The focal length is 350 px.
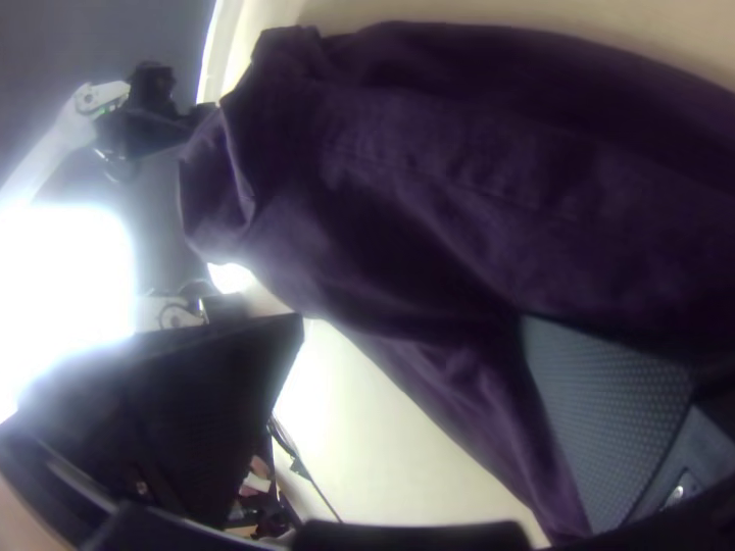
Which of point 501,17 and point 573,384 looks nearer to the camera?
point 573,384

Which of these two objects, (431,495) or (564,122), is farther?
(431,495)

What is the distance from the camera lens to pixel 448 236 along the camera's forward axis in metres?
0.104

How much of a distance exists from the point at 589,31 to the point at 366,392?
0.224m

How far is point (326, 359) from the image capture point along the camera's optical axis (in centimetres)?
26.3

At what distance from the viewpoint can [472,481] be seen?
0.156 m

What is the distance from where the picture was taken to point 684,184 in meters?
0.055

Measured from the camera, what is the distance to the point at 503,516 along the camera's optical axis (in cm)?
13.9

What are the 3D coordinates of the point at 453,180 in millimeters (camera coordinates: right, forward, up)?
(24, 95, 27)

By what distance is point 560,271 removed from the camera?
0.077 m

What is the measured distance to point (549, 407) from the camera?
7.9 centimetres

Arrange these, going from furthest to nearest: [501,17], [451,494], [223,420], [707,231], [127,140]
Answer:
[127,140], [451,494], [501,17], [223,420], [707,231]

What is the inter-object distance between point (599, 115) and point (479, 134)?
35 mm

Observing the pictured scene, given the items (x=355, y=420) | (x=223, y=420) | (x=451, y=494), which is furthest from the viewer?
(x=355, y=420)

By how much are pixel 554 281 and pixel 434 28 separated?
0.355ft

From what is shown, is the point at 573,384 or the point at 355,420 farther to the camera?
the point at 355,420

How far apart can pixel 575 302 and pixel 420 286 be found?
54 millimetres

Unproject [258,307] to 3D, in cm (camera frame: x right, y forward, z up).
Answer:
(-11.6, 36.1, -3.6)

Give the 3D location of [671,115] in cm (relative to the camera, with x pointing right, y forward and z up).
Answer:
(7.6, 5.7, 3.9)

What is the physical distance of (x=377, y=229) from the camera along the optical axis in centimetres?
12.5

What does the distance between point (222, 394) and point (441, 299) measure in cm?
7.3

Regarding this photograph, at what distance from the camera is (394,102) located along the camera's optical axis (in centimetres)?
10.7
